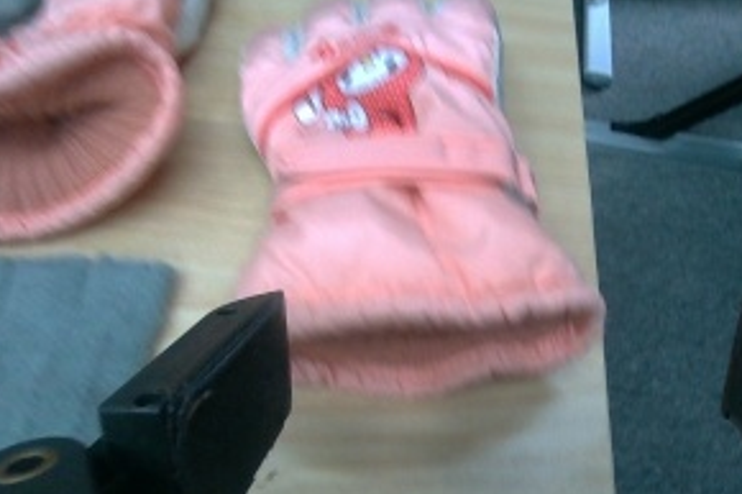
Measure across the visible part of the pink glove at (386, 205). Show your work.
Actual size ≈ 7.9 cm
Endpoints: (257, 254), (518, 156)
Size in pixels = √((518 - 257)² + (254 - 156)²) = 279 px
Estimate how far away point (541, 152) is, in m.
0.242
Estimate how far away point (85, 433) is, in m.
0.142
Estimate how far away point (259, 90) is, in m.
0.204
